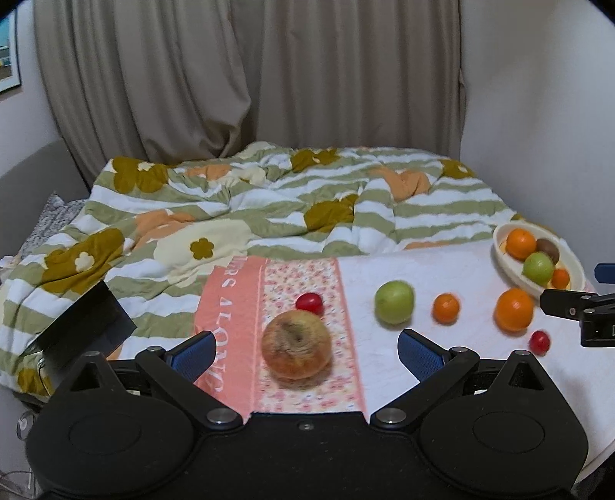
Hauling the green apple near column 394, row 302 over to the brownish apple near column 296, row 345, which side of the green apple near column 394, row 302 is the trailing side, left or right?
right
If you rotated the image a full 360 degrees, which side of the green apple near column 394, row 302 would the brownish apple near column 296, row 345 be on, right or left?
left
